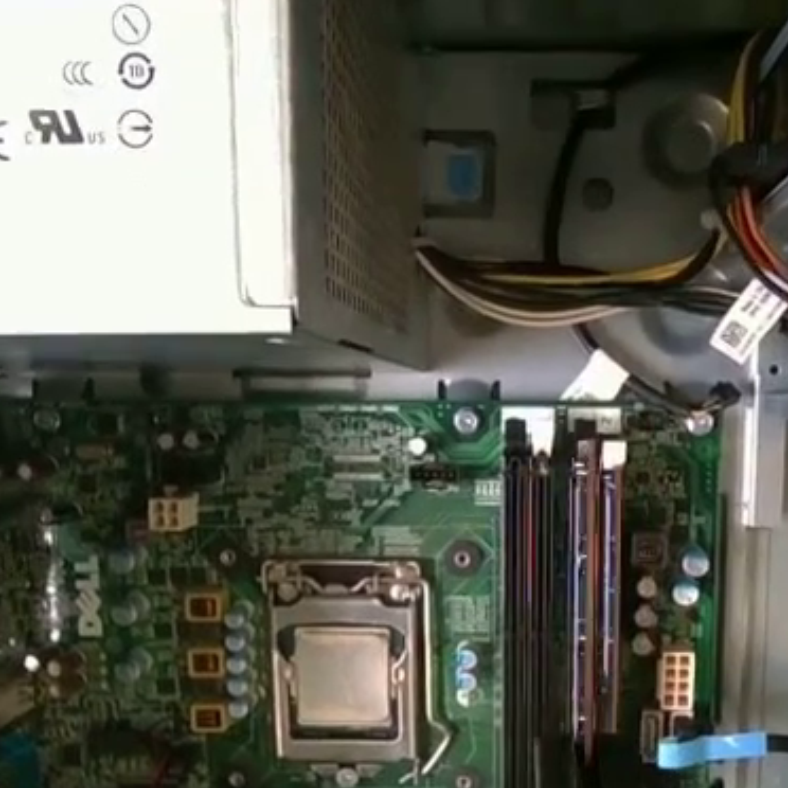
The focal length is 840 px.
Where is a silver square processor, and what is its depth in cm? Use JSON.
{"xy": [342, 664], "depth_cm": 26.6}
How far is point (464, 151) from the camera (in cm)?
26.0
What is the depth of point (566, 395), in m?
0.263
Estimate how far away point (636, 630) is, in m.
0.260
